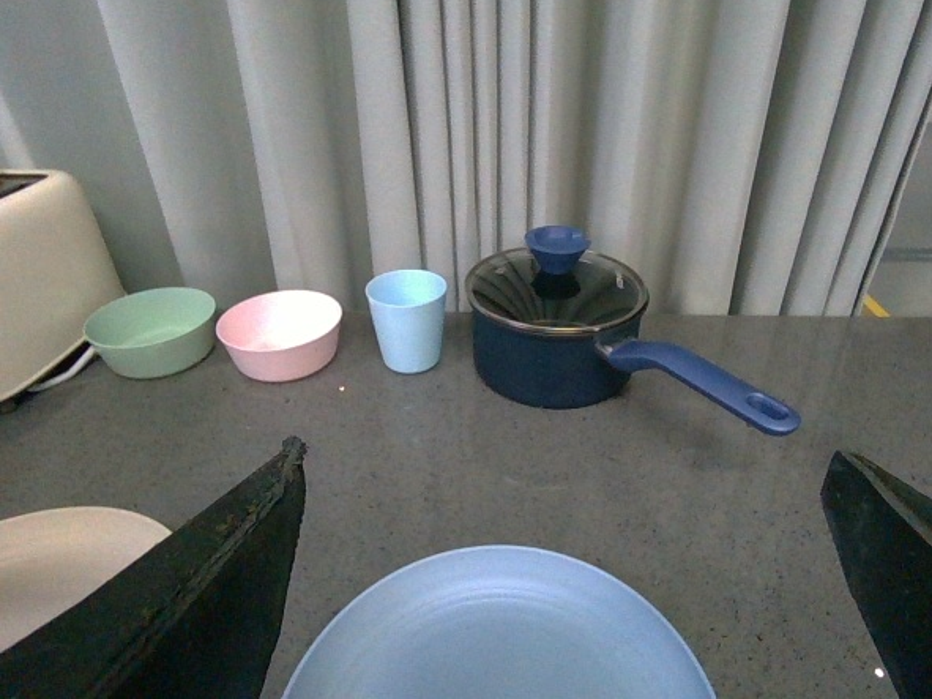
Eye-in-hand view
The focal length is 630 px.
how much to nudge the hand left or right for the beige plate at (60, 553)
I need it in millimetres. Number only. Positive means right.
-297
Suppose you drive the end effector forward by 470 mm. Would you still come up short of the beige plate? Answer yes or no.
no
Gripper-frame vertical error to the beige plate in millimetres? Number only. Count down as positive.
259
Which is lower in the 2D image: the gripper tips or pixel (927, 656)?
pixel (927, 656)
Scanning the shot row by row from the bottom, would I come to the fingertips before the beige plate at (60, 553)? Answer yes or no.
no
